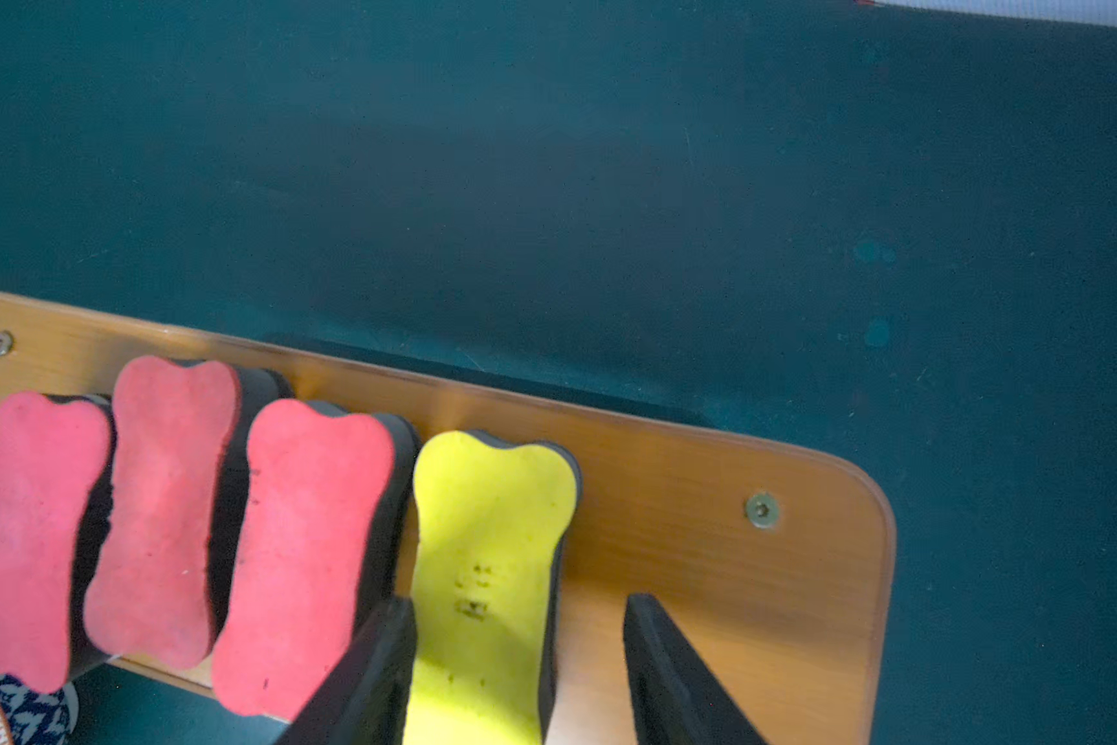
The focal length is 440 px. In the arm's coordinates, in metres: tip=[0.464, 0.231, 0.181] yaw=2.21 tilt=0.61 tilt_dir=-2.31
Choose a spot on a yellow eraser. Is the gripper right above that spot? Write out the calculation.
Yellow eraser: pixel (486, 539)
Where the gripper would land: (527, 631)
Gap right in the image ≈ -0.009 m
Gap up in the image ≈ 0.018 m
Image right, in the arm's axes = (cos(yaw), sin(yaw)) = (cos(2.21), sin(2.21)) = (-0.597, 0.803)
Image up, in the arm's axes = (-sin(yaw), cos(yaw)) = (-0.803, -0.597)
Move = gap right × image right + gap up × image up = -0.009 × (-0.597, 0.803) + 0.018 × (-0.803, -0.597) = (-0.009, -0.018) m
Target = tip + move = (0.464, 0.231) + (-0.009, -0.018) = (0.455, 0.213) m
Length of the move = √((-0.009)² + (-0.018)²) = 0.02012 m
Lined up (within 0.02 m)? 0.02012 ≥ 0.02, so no
